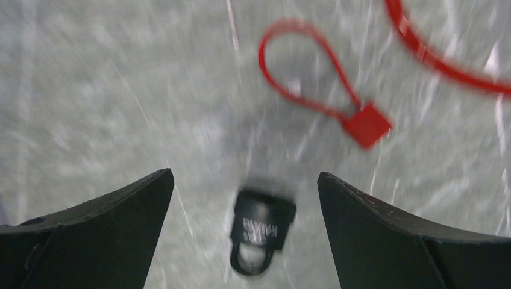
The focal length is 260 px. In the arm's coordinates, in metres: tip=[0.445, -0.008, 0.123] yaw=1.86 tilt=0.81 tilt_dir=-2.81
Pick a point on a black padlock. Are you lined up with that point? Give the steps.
Black padlock: at (265, 212)
Going straight down, the gripper lands at: (253, 155)
Offset right in the picture ≈ 0.013 m
Offset up in the picture ≈ -0.048 m
Picture right, in the arm's axes = (cos(yaw), sin(yaw)) = (cos(1.86), sin(1.86)) = (-0.285, 0.958)
Picture up, in the arm's axes = (-sin(yaw), cos(yaw)) = (-0.958, -0.285)
Move = offset right · picture right + offset up · picture up = 0.013 · (-0.285, 0.958) + (-0.048) · (-0.958, -0.285) = (0.042, 0.026) m
Target = tip + move = (0.445, -0.008) + (0.042, 0.026) = (0.487, 0.018) m
Distance to move = √(0.042² + 0.026²) = 0.049 m
Lined up (within 0.02 m)? 0.049 ≥ 0.02, so no
